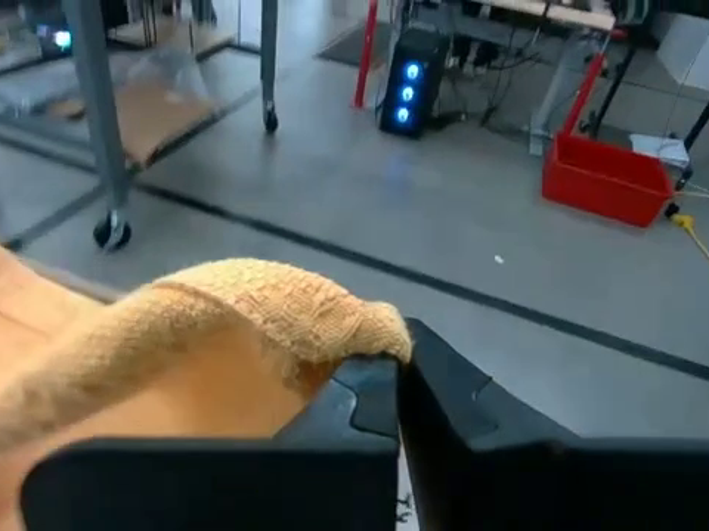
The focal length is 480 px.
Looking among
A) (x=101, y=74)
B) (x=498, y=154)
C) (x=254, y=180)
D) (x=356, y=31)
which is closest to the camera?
(x=101, y=74)

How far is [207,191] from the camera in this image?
211.1 centimetres

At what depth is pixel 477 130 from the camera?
314.5cm

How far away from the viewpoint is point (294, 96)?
3.058 m

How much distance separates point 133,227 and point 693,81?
4.066 metres

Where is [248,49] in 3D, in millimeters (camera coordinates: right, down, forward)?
(-546, -1119, 2452)

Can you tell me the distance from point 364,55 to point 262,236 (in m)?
1.675

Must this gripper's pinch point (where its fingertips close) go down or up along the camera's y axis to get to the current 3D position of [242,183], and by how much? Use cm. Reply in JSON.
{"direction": "up", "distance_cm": 39.8}

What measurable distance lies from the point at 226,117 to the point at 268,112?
0.912ft

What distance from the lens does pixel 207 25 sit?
2.397 meters

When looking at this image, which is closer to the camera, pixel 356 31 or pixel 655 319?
pixel 655 319

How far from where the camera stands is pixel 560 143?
2756 mm

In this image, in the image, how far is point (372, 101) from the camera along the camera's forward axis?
3.185 metres

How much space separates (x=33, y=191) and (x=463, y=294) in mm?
1777

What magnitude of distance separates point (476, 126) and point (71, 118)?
2457 mm

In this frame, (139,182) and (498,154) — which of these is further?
(498,154)

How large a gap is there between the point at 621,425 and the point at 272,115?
2140 mm

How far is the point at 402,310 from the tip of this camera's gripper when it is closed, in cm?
166.2

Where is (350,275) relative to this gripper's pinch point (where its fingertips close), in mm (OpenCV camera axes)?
(-24, 18, 1749)

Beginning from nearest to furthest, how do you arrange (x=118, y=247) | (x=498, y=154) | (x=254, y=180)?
1. (x=118, y=247)
2. (x=254, y=180)
3. (x=498, y=154)

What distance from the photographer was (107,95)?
4.537 feet

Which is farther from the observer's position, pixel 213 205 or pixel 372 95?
pixel 372 95

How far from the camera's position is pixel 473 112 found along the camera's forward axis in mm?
3298

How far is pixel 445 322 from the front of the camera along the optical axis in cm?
174.8

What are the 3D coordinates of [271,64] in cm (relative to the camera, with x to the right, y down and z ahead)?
(-42.7, -103.1, 242.8)

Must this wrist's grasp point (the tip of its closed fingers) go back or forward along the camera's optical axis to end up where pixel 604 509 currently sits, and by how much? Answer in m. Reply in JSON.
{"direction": "back", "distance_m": 0.073}

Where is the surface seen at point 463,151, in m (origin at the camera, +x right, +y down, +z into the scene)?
(0.651, -0.689, 2.875)
